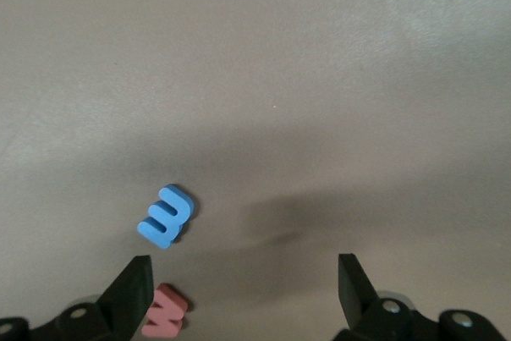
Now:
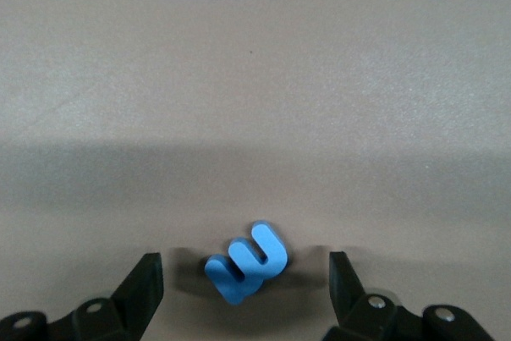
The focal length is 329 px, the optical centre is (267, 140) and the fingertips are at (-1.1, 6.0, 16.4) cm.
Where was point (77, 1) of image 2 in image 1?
out of view
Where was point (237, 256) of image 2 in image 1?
[155, 215]
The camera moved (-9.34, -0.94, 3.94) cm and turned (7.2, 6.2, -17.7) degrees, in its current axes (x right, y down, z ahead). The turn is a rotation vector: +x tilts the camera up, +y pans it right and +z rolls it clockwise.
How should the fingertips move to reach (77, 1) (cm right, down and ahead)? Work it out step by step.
In image 1: out of view, so can't triangulate
Depth ≈ 16.2 cm
Right of the camera ≈ -9.5 cm
Down from the camera ≈ -7.0 cm
Offset = (right, down, depth) - fingertips = (-9.5, -7.0, 16.2) - (-1.1, 6.0, 16.4) = (-8.4, -13.0, -0.2) cm
Would the fingertips close on that exact spot? no
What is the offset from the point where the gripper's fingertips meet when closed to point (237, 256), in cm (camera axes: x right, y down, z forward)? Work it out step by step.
In image 1: (155, 215)
Lens distortion: small
With the camera's turn undone = (155, 215) rotated by (-7.2, -6.2, 17.7) degrees = (84, 217)
Parallax in x = 84 - 237 = -153 px
Pixels from centre = 84 - 267 = -183 px
Depth = (focal length * move right - pixels from centre * move ahead) / parallax = (329 * (-9.34) - (-183) * 3.94) / (-153) = (-3072.86 - (-721.02)) / (-153) = -2351.84 / (-153) = 15.4 cm
Right of the camera = (x - centre x) * depth / focal length = (237 - 267) * 15.4 / 329 = -1.4 cm
Down from the camera = (y - centre y) * depth / focal length = (256 - 140) * 15.4 / 329 = 5.4 cm
Offset = (right, down, depth) - fingertips = (-1.4, 5.4, 15.4) - (-1.1, 6.0, 16.4) = (-0.3, -0.6, -1.0) cm
Would the fingertips close on that exact spot? yes
